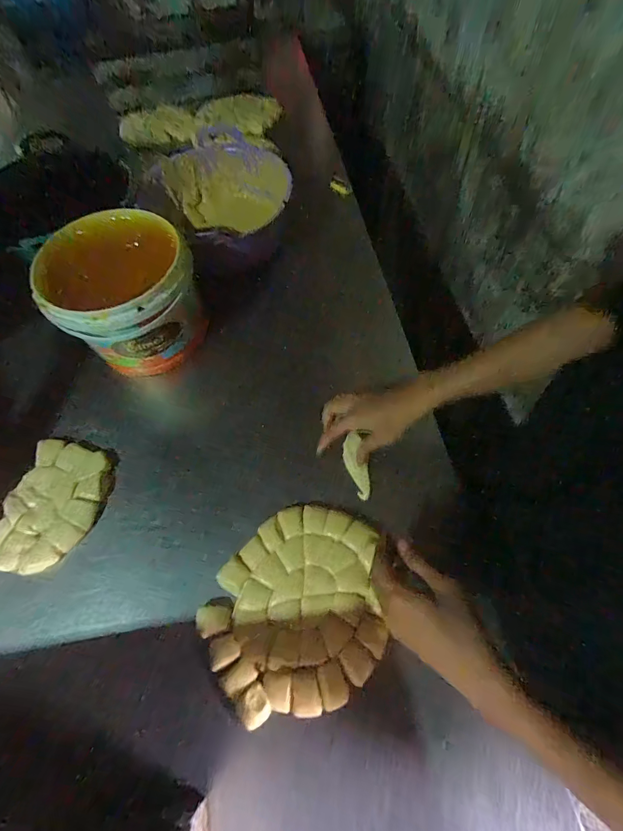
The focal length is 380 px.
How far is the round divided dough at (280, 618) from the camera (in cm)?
47.7
